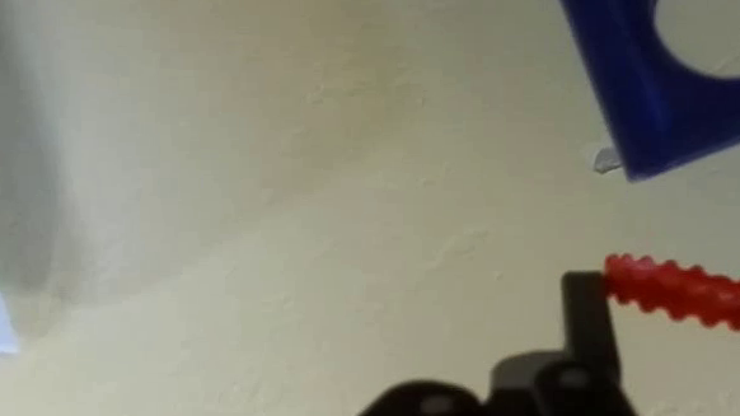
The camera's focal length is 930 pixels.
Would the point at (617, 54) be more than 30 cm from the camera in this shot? no
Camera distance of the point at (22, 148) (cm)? 40.3 cm
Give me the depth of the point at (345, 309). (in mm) 364 mm
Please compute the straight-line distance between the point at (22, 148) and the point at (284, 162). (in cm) 10.9 cm
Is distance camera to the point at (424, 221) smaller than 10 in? no
